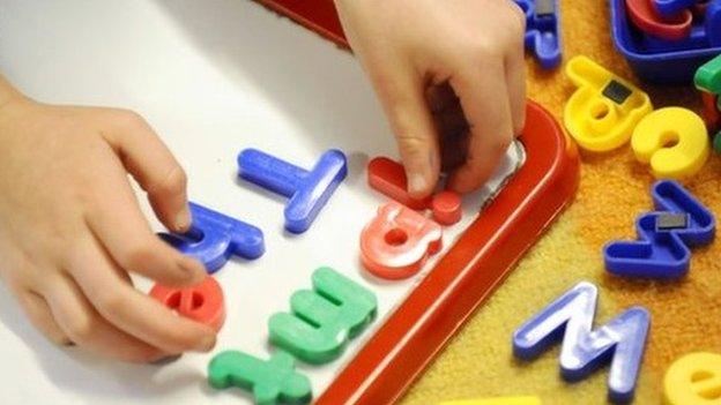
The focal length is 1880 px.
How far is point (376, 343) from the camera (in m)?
0.614
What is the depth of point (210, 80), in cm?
69.9
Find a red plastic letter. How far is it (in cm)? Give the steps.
Position in the image: (399, 241)
Edges: (362, 260), (437, 224)
Size in pixels = √((437 − 362)² + (260 − 224)²) = 83 px
Physical size ≈ 2.8 cm
Distance from the camera = focal length × physical size / size in pixels = 1880 × 2.8 / 83 = 63.4 cm
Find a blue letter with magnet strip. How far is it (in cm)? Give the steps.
Position in the image: (663, 235)
Edges: (618, 275), (699, 202)
Size in pixels = √((699 − 618)² + (275 − 202)²) = 109 px
Physical size ≈ 3.7 cm
Distance from the camera = focal length × physical size / size in pixels = 1880 × 3.7 / 109 = 63.8 cm
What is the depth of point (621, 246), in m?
0.634
